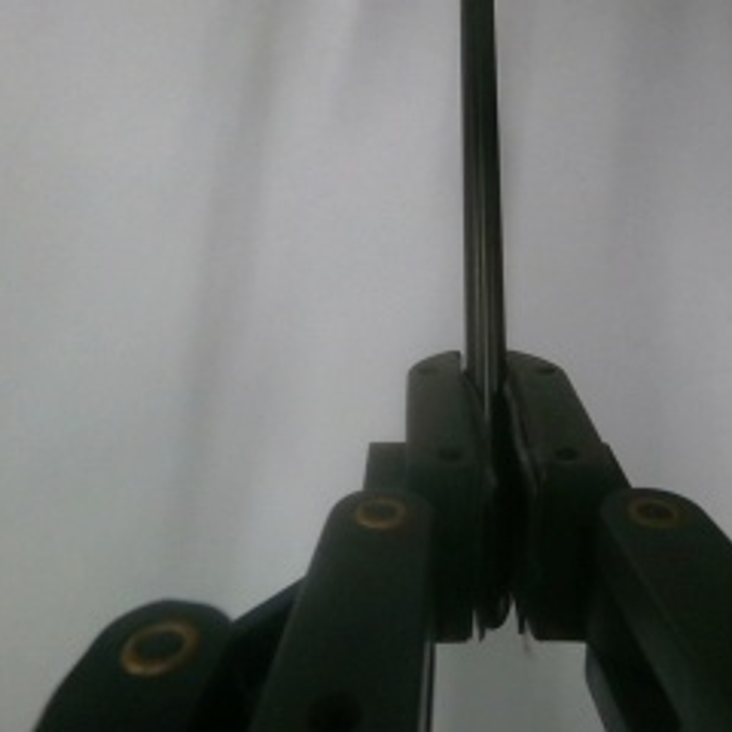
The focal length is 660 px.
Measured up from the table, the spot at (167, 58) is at 0.000 metres.
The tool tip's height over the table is 0.060 metres.
